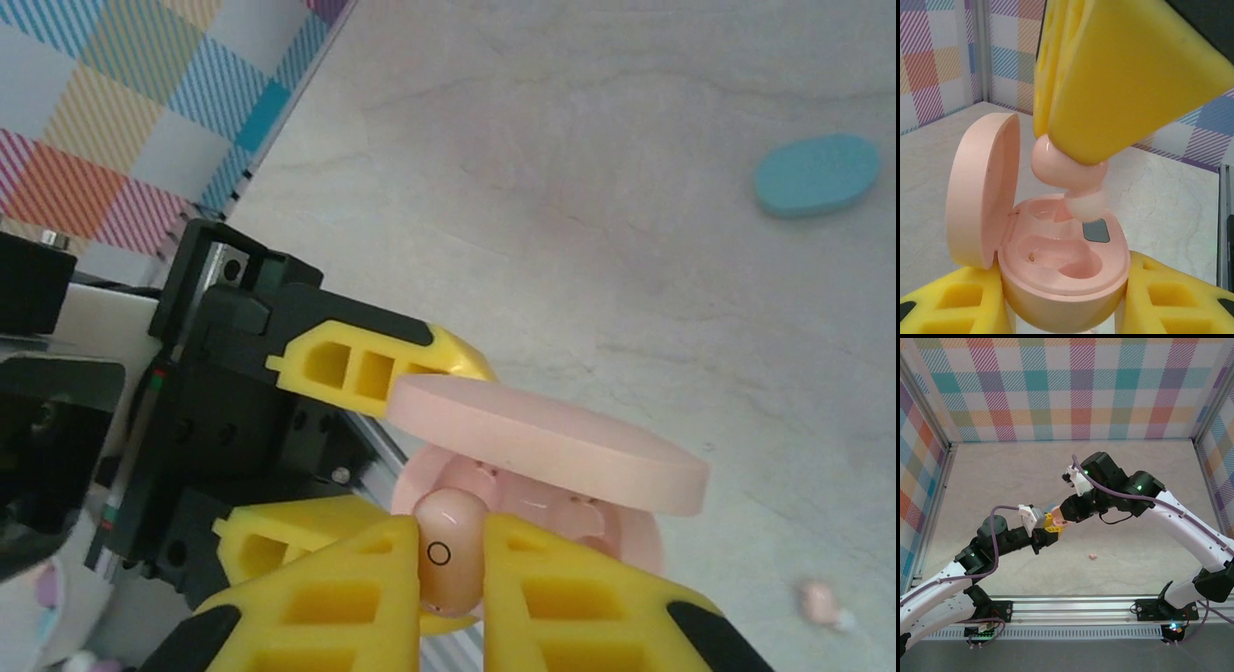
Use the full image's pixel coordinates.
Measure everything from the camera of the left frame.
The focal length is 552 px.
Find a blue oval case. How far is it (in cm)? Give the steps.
Pixel: (817, 174)
Edges: (809, 138), (824, 213)
Span in pixels = √((824 − 809)² + (213 − 138)²) = 76 px
Actual span ≈ 4.4 cm
Distance = focal length × actual span / span in pixels = 552 × 4.4 / 76 = 32.0 cm
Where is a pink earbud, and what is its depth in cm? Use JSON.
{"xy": [443, 544], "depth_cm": 8.8}
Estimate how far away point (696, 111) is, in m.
0.370
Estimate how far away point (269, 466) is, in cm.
17.0
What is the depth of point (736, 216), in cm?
34.9
